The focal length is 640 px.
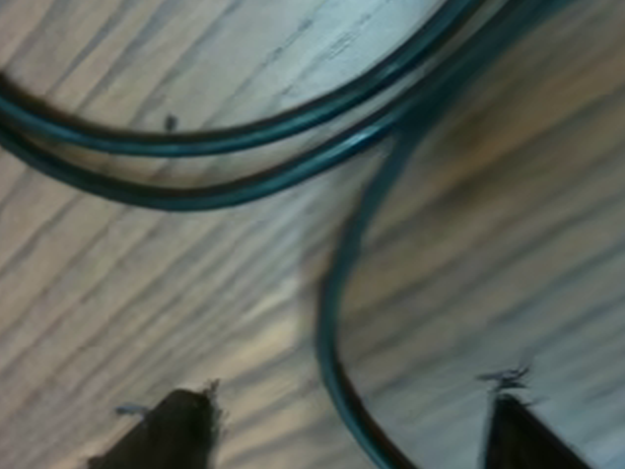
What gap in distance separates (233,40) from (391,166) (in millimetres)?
40

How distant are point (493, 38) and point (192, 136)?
64 millimetres

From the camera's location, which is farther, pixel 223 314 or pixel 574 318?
pixel 223 314

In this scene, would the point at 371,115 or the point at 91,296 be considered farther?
the point at 91,296

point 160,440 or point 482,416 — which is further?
point 482,416

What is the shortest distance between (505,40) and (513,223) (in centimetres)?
3.5

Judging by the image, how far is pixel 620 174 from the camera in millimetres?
114

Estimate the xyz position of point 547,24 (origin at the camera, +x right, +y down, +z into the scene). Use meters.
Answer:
(0.042, -0.038, 0.110)

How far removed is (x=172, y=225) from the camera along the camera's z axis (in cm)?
14.4

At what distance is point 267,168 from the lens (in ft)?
0.44

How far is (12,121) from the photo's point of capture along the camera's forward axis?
0.15m

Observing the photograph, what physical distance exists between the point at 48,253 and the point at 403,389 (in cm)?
8.8

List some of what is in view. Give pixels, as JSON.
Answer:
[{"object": "single strand", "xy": [330, 334]}]

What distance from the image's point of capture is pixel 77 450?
0.561 feet

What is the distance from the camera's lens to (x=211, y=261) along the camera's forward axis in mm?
144

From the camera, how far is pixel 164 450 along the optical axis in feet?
0.25

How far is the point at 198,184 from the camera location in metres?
0.14

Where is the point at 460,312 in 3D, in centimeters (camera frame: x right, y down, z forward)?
(3.1, 1.6, 13.1)
